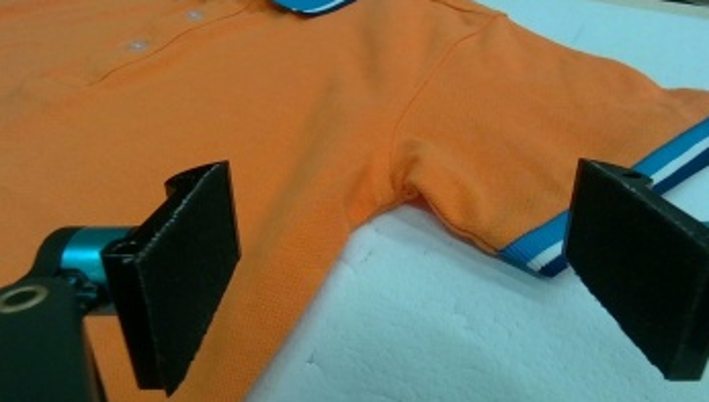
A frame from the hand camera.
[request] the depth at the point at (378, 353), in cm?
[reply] About 13.1 centimeters.
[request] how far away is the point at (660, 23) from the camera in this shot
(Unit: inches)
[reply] About 11.2 inches.
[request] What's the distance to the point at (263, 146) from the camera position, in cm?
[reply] About 19.4 centimeters.
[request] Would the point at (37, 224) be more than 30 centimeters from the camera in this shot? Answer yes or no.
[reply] No.
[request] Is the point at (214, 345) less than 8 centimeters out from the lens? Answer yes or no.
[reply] No.
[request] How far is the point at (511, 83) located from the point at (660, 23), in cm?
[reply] About 13.9 centimeters.
